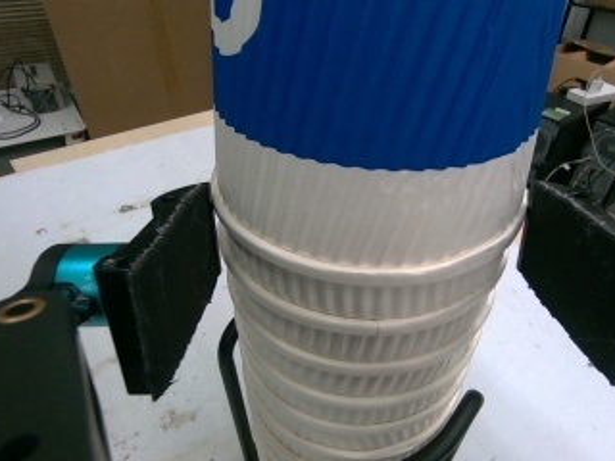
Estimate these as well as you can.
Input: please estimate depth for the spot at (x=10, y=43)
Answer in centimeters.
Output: 195.2 cm.
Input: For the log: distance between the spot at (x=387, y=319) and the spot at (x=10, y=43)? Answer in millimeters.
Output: 2458 mm.
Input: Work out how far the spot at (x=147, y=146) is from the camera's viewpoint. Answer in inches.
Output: 21.7 in.
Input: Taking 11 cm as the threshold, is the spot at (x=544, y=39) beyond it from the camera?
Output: No.
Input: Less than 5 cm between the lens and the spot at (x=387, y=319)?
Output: No.
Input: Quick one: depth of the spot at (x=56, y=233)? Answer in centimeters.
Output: 41.3 cm.
